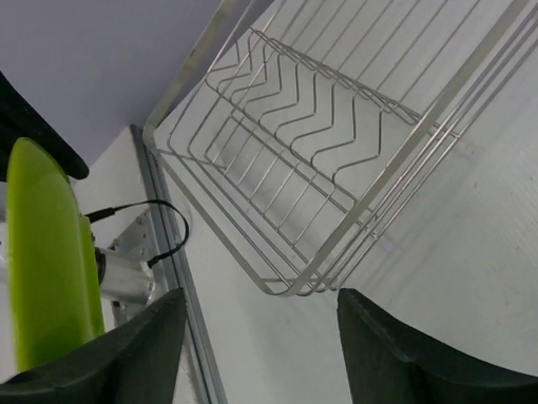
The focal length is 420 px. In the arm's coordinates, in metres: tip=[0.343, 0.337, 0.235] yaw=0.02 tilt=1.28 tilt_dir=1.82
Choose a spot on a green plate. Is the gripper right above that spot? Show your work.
Green plate: pixel (45, 251)
Where the gripper would land: (446, 345)
Offset right in the picture ≈ -0.013 m
Offset up in the picture ≈ 0.001 m
Picture right, in the arm's axes = (cos(yaw), sin(yaw)) = (cos(0.02), sin(0.02)) = (1.000, 0.020)
Picture up, in the arm's axes = (-sin(yaw), cos(yaw)) = (-0.020, 1.000)
Move = offset right × picture right + offset up × picture up = -0.013 × (1.000, 0.020) + 0.001 × (-0.020, 1.000) = (-0.013, 0.001) m
New position = tip + move = (0.343, 0.337) + (-0.013, 0.001) = (0.330, 0.338) m
Length of the move = √((-0.013)² + 0.001²) = 0.013 m
Lined up (within 0.02 m)? 0.013 < 0.02, so yes
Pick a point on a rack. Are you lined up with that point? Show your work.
Rack: pixel (346, 124)
Where the gripper would land: (446, 345)
Offset right in the picture ≈ -0.065 m
Offset up in the picture ≈ 0.233 m
Picture right, in the arm's axes = (cos(yaw), sin(yaw)) = (cos(0.02), sin(0.02)) = (1.000, 0.020)
Picture up, in the arm's axes = (-sin(yaw), cos(yaw)) = (-0.020, 1.000)
Move = offset right × picture right + offset up × picture up = -0.065 × (1.000, 0.020) + 0.233 × (-0.020, 1.000) = (-0.070, 0.232) m
New position = tip + move = (0.343, 0.337) + (-0.070, 0.232) = (0.273, 0.569) m
Length of the move = √((-0.070)² + 0.232²) = 0.242 m
Lined up (within 0.02 m)? 0.242 ≥ 0.02, so no
